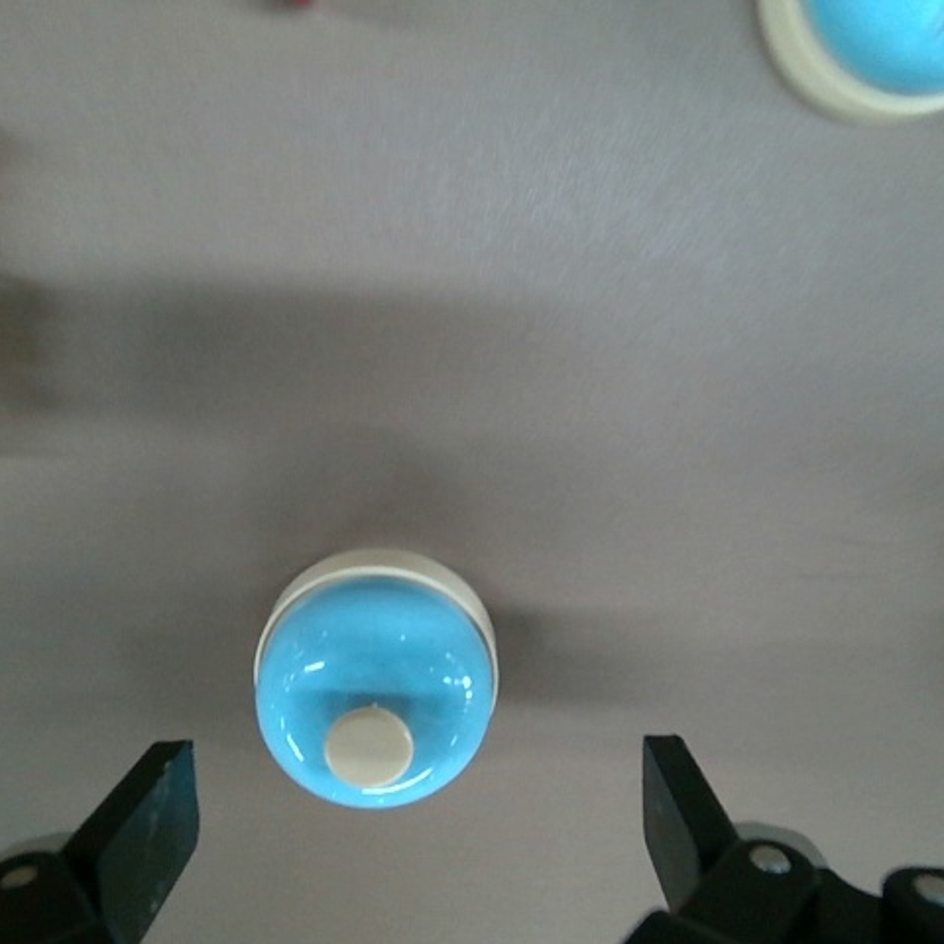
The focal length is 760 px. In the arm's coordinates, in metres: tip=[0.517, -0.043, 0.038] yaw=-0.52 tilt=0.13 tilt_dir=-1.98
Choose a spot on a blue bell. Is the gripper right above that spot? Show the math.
Blue bell: at (376, 679)
Spot straight below the gripper: (419, 737)
Error right in the picture: about -0.010 m
Error up in the picture: about 0.012 m
Picture right, in the arm's axes = (cos(yaw), sin(yaw)) = (cos(-0.52), sin(-0.52)) = (0.868, -0.497)
Picture up, in the arm's axes = (-sin(yaw), cos(yaw)) = (0.497, 0.868)
Move = error right * picture right + error up * picture up = -0.010 * (0.868, -0.497) + 0.012 * (0.497, 0.868) = (-0.003, 0.015) m
Target = tip + move = (0.517, -0.043) + (-0.003, 0.015) = (0.514, -0.028) m
Length of the move = sqrt((-0.003)^2 + 0.015^2) = 0.015 m
Lined up (within 0.02 m)? 0.015 < 0.02, so yes
